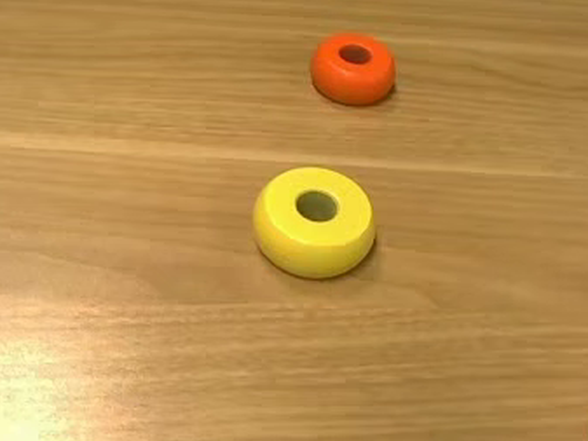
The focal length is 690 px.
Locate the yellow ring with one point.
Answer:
[313,220]

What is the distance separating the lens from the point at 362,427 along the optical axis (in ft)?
0.746

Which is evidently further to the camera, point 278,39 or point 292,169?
point 278,39

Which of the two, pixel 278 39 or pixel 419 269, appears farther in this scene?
pixel 278 39

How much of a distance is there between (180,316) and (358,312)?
0.066m

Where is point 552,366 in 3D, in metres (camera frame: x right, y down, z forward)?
(0.094, 0.053, 0.255)

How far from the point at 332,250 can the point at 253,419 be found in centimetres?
6.7

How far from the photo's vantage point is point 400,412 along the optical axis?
23.3cm

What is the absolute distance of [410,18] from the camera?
412 millimetres

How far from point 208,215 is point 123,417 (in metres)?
0.093

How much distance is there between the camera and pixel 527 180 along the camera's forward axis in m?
0.324

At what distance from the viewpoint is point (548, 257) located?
29.2 cm

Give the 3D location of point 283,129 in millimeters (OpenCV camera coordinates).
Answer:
(-5, -44, 325)

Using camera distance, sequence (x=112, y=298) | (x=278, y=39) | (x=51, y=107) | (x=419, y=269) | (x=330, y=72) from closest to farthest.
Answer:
(x=112, y=298), (x=419, y=269), (x=51, y=107), (x=330, y=72), (x=278, y=39)

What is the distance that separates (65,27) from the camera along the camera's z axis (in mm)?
359

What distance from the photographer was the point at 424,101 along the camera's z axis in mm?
356

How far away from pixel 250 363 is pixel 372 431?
4.6 cm

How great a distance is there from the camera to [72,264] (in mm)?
255
